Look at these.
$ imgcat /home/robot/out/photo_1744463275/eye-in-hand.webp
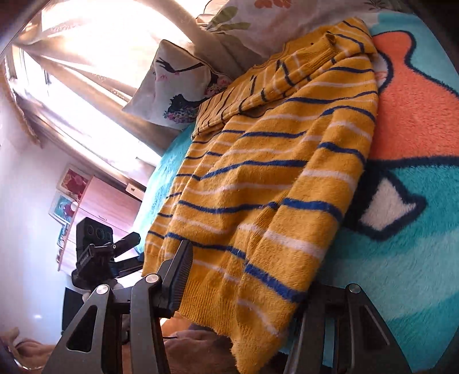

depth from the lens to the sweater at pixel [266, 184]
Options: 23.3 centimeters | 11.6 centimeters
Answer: 11.6 centimeters
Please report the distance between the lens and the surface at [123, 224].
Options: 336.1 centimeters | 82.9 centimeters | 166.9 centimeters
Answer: 166.9 centimeters
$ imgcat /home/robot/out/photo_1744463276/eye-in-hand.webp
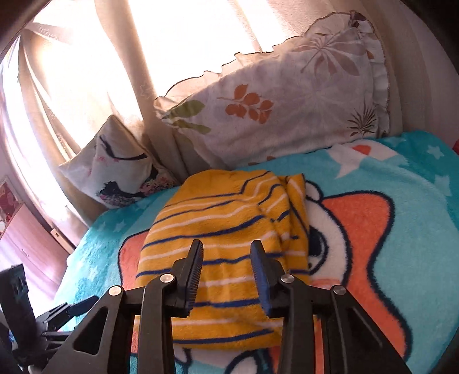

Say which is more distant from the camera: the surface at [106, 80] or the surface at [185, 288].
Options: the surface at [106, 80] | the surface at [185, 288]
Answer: the surface at [106, 80]
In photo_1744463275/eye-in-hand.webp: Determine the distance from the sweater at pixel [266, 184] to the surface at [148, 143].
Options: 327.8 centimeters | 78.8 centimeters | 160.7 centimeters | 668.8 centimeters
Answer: 78.8 centimeters
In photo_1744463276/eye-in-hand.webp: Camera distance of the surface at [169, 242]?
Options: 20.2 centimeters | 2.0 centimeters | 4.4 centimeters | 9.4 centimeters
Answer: 20.2 centimeters
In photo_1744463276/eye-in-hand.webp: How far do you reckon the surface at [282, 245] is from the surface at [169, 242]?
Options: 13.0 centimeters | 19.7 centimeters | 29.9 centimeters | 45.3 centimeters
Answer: 13.0 centimeters
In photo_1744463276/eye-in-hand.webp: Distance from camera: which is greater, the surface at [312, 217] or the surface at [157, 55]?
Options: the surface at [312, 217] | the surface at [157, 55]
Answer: the surface at [157, 55]
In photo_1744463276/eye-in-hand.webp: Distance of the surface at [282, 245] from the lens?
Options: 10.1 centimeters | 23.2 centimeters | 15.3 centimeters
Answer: 15.3 centimeters
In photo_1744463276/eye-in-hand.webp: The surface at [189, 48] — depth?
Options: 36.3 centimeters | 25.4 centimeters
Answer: 25.4 centimeters
